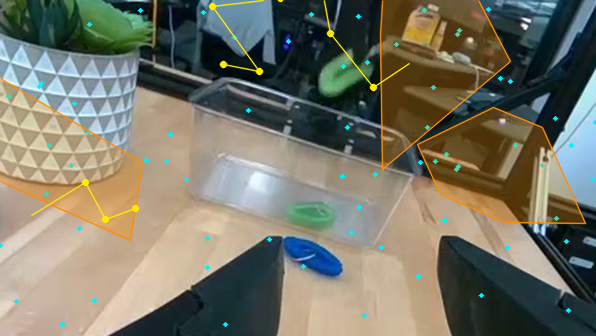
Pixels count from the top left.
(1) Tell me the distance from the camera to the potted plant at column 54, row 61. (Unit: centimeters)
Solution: 36.9 centimetres
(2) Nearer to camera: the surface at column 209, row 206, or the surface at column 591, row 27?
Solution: The surface at column 209, row 206
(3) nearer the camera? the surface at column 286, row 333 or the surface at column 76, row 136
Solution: The surface at column 286, row 333
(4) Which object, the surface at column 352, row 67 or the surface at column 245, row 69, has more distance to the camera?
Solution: The surface at column 245, row 69
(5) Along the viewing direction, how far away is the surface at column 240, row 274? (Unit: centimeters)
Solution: 7.9 centimetres
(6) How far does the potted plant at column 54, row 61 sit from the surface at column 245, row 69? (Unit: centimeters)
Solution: 267.2 centimetres
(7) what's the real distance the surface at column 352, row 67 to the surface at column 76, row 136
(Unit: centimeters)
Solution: 25.9 centimetres
